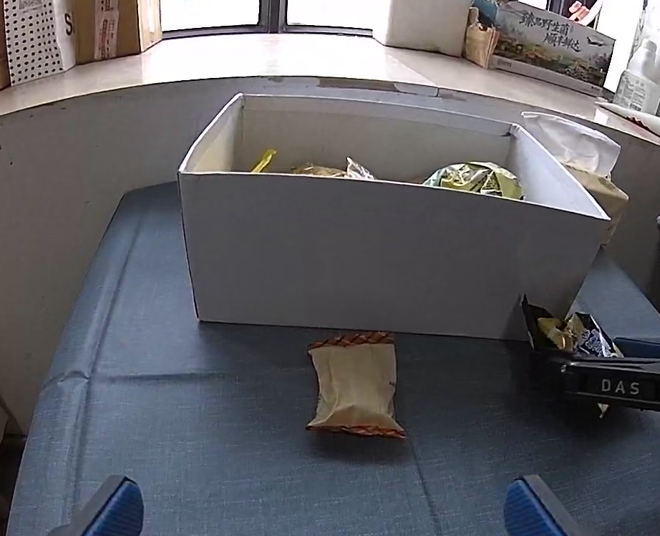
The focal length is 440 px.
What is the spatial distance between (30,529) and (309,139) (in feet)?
1.355

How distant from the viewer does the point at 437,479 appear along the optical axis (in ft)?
0.751

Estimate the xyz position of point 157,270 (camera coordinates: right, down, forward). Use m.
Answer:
(-0.153, -0.002, 0.371)

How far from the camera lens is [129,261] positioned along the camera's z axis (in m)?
0.380

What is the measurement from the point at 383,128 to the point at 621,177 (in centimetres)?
43.2

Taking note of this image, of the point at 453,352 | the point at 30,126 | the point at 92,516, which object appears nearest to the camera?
the point at 92,516

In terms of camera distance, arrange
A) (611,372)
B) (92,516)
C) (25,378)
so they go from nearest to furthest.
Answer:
(92,516)
(611,372)
(25,378)

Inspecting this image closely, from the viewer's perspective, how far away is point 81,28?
0.626 m

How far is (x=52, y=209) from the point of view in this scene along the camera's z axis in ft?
1.634

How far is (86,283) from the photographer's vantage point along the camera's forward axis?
0.359 m

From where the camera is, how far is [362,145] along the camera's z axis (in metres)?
0.447

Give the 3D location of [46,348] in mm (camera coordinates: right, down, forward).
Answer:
(-480, 114, 626)

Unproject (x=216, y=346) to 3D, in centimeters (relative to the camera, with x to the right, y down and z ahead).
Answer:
(-8.1, 5.4, 30.2)

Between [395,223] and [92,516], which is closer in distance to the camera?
[92,516]

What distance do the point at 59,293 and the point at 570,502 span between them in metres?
0.671

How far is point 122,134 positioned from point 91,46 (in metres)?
0.368

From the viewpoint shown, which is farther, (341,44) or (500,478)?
(341,44)

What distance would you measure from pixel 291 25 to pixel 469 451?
985mm

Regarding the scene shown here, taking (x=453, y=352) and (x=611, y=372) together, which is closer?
(x=611, y=372)

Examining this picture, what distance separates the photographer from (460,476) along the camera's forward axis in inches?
9.09

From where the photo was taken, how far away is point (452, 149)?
0.447 meters

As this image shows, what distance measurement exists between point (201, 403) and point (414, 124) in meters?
0.338

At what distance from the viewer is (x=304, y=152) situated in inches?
17.73
